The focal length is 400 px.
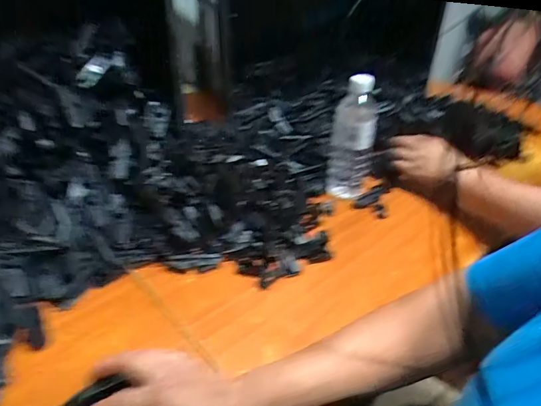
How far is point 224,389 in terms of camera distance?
35.8cm

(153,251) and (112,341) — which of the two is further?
(153,251)

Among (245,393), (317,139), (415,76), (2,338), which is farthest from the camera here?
(415,76)

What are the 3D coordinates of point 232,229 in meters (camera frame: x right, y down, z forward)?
(-0.058, 0.041, 0.603)

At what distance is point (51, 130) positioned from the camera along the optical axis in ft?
1.89

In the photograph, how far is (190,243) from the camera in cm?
56.8

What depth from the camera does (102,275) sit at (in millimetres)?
536

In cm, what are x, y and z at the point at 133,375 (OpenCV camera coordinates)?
(-12.9, 16.2, 37.6)

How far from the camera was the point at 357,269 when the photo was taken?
0.58m

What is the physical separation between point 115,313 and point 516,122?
3.689 feet

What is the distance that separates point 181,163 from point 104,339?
0.29 metres

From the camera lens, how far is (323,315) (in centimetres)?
51.2

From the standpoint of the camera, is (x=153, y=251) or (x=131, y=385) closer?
(x=131, y=385)

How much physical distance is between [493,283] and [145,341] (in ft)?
1.20

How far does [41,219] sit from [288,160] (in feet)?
1.49

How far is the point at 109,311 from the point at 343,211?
0.41 meters

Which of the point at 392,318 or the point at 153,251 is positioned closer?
the point at 392,318

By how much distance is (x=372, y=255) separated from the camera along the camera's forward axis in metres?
0.61

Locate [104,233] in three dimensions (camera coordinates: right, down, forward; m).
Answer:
(-0.230, 0.043, 0.553)

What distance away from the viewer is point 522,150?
0.96 metres

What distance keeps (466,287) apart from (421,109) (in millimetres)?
788

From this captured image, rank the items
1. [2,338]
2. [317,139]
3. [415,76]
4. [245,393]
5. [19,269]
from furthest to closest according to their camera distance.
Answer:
[415,76]
[317,139]
[19,269]
[2,338]
[245,393]

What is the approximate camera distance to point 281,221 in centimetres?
63.6
